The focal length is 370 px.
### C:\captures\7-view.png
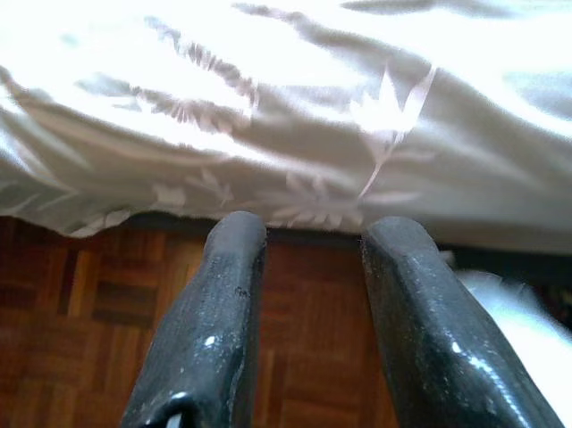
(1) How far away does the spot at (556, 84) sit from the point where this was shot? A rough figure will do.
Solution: Looks like 7 inches.
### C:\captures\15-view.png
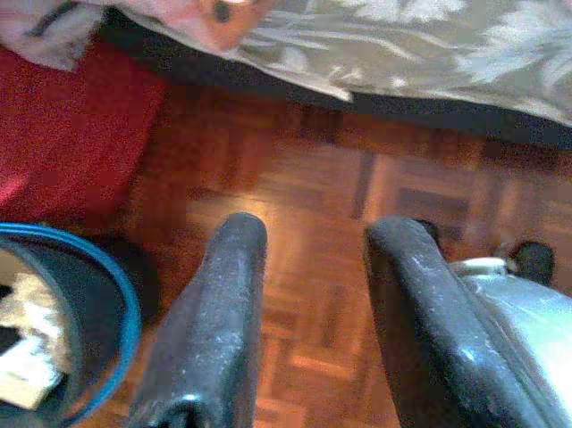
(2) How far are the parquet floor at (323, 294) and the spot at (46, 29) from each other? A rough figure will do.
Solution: roughly 23 inches
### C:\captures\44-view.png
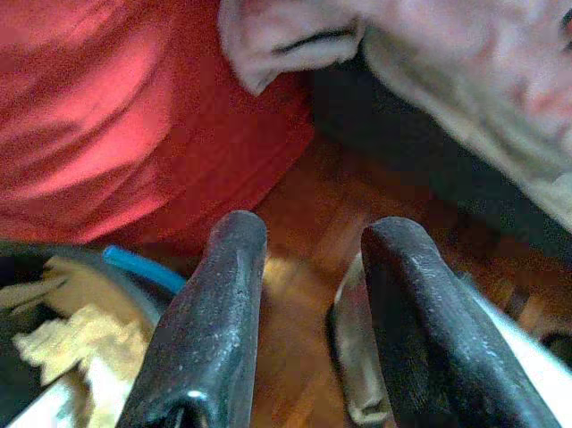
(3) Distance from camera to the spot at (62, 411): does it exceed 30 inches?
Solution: No.
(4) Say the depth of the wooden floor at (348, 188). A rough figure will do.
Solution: The depth is 23 inches.
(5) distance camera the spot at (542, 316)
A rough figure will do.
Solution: 21 inches, roughly.
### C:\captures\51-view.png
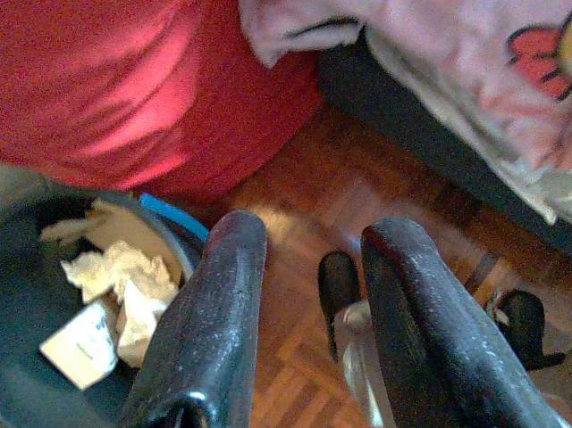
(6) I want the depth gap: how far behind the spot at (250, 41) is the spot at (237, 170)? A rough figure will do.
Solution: Something like 7 inches.
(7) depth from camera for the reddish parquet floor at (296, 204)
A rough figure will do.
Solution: 26 inches, roughly.
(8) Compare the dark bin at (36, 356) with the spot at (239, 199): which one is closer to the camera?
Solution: The dark bin at (36, 356) is nearer the lens.
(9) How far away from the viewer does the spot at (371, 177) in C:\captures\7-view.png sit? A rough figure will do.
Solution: Approximately 9 inches.
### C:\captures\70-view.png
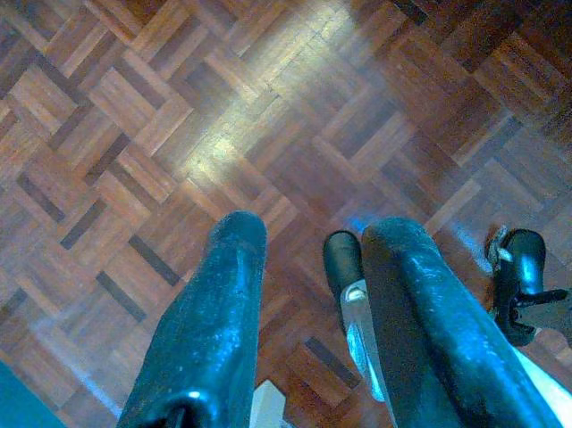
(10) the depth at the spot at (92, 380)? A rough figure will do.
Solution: Looks like 28 inches.
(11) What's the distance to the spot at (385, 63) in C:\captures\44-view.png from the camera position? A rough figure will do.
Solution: Roughly 13 inches from the viewpoint.
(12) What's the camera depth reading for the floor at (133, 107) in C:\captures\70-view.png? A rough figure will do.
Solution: The depth is 27 inches.
